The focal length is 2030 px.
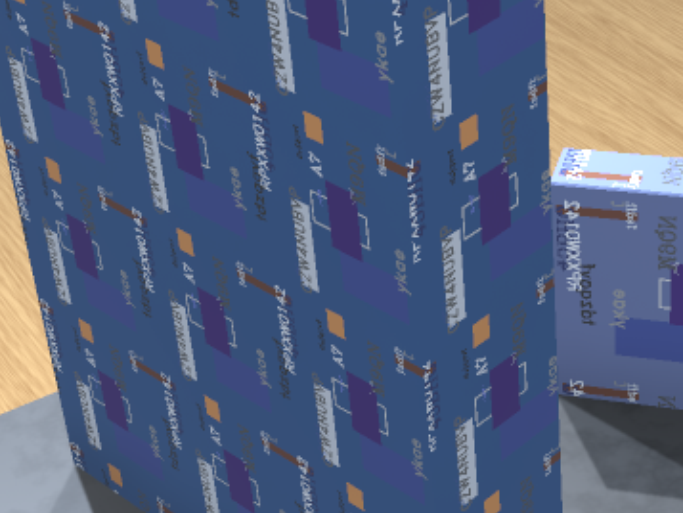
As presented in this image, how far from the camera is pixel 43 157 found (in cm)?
68.0

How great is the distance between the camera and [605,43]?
221.8cm

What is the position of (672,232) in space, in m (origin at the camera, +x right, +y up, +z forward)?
(0.118, 0.009, 0.727)

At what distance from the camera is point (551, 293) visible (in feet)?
1.985

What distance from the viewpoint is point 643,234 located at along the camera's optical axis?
28.81 inches

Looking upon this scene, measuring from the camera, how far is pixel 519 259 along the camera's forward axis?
586 mm

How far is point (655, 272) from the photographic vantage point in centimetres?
74.0

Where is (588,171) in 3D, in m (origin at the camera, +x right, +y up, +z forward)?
(0.089, 0.031, 0.735)

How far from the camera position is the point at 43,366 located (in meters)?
1.834

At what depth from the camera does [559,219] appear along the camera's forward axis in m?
0.739
